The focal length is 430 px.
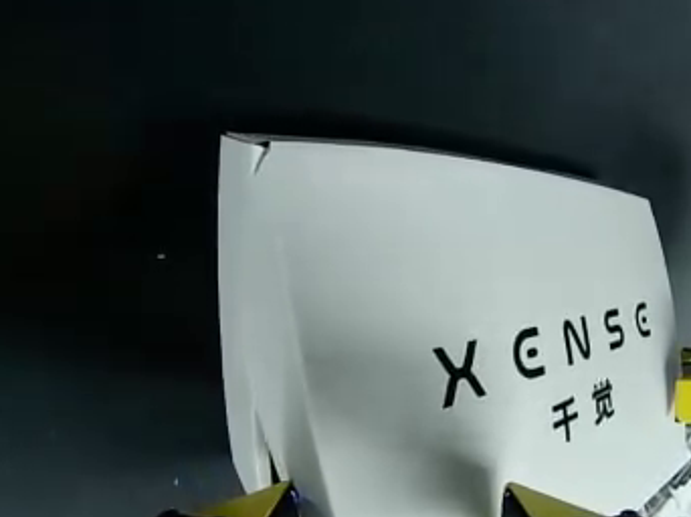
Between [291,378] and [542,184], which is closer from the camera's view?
[291,378]

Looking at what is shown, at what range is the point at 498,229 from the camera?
129mm

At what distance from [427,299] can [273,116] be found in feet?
0.253

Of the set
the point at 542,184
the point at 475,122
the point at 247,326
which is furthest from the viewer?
the point at 475,122

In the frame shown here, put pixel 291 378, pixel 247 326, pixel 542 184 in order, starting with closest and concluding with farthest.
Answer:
pixel 291 378 → pixel 247 326 → pixel 542 184

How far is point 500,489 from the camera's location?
11.3 centimetres

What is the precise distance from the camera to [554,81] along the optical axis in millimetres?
173

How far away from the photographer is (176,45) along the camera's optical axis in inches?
4.39

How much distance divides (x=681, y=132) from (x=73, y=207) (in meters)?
0.357

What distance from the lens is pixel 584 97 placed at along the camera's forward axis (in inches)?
7.24

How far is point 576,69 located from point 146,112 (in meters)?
0.187

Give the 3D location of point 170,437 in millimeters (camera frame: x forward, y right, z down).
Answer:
(161, -78, 73)

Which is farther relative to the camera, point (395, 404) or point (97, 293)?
point (97, 293)

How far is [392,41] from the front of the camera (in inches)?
5.45

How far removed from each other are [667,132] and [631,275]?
0.141 metres

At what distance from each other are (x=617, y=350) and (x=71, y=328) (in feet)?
0.710

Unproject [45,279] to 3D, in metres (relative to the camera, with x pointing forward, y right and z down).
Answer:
(0.118, -0.101, 0.002)

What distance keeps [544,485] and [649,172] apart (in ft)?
0.742

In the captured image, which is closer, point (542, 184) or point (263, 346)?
point (263, 346)

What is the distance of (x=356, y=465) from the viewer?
96 millimetres

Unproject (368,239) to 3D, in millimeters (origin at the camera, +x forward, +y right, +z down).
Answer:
(108, 6, -5)

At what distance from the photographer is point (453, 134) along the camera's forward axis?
0.538 ft

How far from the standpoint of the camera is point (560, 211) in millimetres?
148
